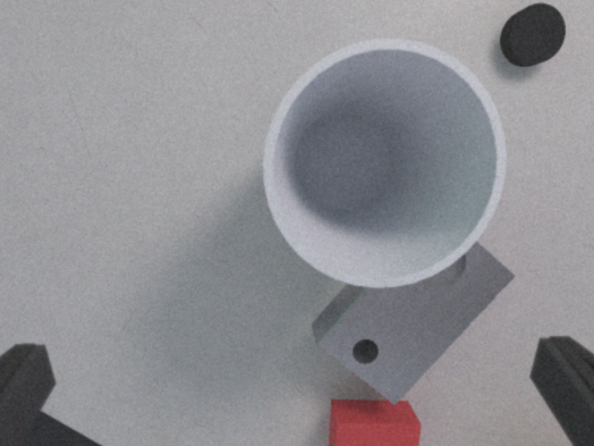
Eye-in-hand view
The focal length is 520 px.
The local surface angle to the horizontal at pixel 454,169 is 83°.
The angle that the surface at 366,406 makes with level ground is 90°.
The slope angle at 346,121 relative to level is 0°.
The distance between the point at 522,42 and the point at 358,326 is 15.2 cm.
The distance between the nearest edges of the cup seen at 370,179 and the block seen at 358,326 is 1.4 cm.
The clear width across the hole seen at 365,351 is 1.3 cm.
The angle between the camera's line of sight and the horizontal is 82°.
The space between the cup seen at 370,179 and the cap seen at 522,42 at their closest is 6.5 cm.
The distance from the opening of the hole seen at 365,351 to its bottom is 2.3 cm.
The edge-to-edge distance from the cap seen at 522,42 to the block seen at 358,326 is 7.8 cm.
